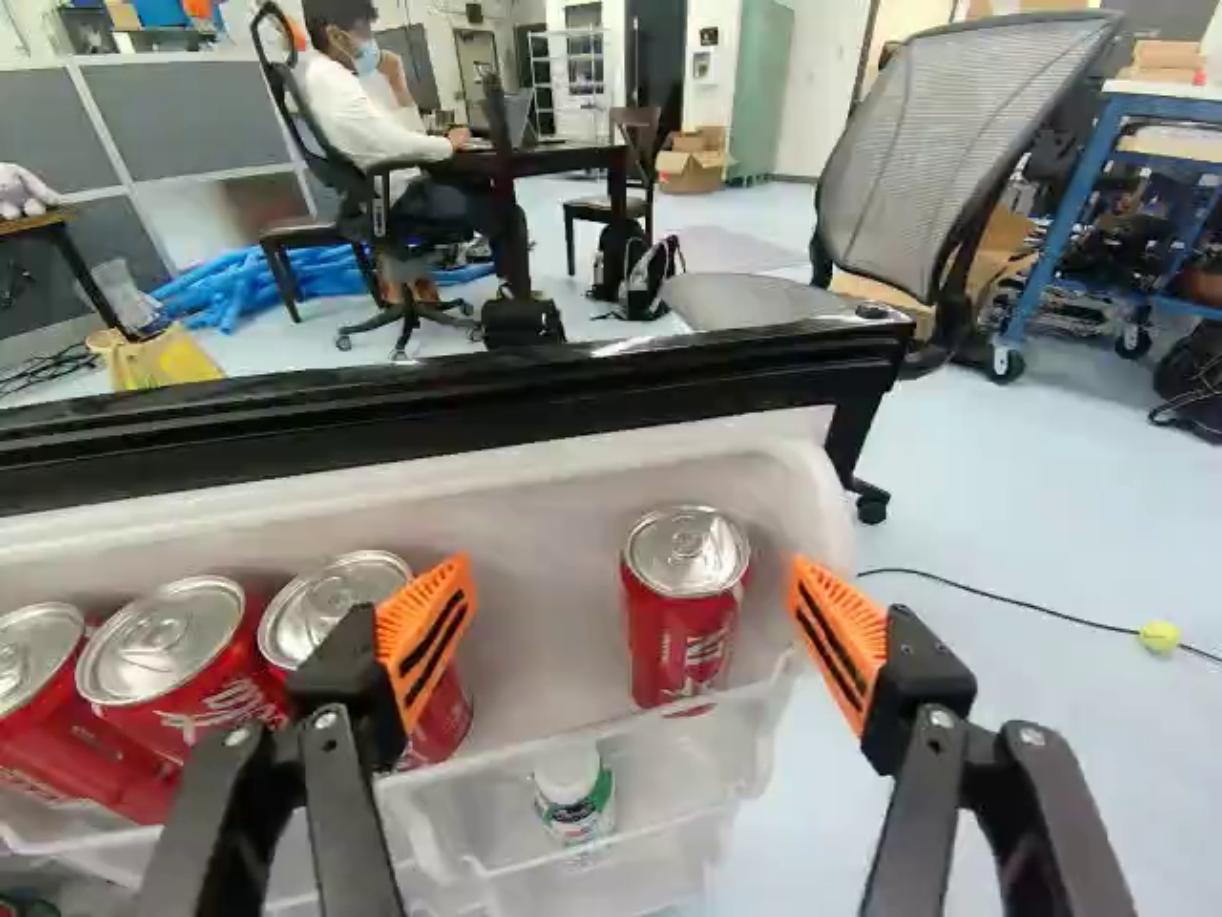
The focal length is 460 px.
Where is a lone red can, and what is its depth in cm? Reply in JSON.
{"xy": [682, 629], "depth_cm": 18.7}
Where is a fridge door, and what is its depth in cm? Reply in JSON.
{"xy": [554, 511], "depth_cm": 20.3}
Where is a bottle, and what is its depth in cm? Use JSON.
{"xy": [573, 797], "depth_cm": 27.8}
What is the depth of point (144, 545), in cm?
16.9
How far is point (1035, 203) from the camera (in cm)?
282.5
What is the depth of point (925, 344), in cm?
91.6
